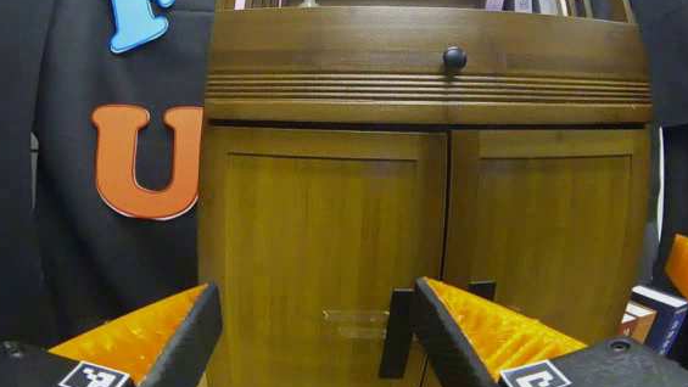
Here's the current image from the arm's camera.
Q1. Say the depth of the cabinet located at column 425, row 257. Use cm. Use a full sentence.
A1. The cabinet located at column 425, row 257 has a depth from the camera of 41.9 centimetres.

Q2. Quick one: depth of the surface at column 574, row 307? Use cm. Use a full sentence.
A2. The distance from the camera to the surface at column 574, row 307 is 41.8 centimetres.

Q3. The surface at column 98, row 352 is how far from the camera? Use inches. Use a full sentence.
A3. The range from the camera to the surface at column 98, row 352 is 3.6 inches.

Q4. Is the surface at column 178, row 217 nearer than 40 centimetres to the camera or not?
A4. no

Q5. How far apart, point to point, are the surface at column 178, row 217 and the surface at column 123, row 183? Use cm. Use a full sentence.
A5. Going straight from the surface at column 178, row 217 to the surface at column 123, row 183 covers 15.9 centimetres.

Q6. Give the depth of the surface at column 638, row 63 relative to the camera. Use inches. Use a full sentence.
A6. From the lens, the surface at column 638, row 63 is about 14.3 inches away.

